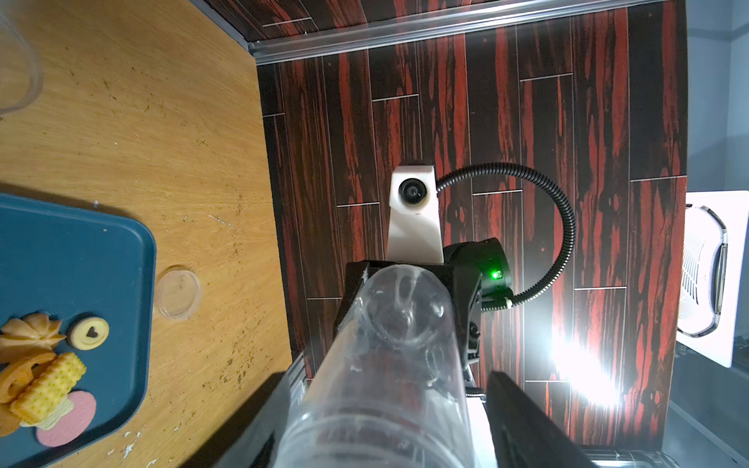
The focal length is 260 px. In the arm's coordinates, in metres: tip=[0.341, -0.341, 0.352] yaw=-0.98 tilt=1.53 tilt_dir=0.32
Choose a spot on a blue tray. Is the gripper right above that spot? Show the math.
Blue tray: pixel (76, 257)
Going straight down, the gripper lands: left of the picture
Error right in the picture ≈ 0.047 m
Error up in the picture ≈ 0.149 m
Picture right, in the arm's axes = (cos(yaw), sin(yaw)) = (cos(-0.98), sin(-0.98)) = (0.557, -0.830)
Picture up, in the arm's axes = (-sin(yaw), cos(yaw)) = (0.830, 0.557)
Move = error right · picture right + error up · picture up = 0.047 · (0.557, -0.830) + 0.149 · (0.830, 0.557) = (0.150, 0.044) m
Goal = tip + move = (0.341, -0.341) + (0.150, 0.044) = (0.491, -0.297) m
Distance to move = √(0.150² + 0.044²) = 0.156 m
Lined up (within 0.02 m)? 0.156 ≥ 0.02, so no
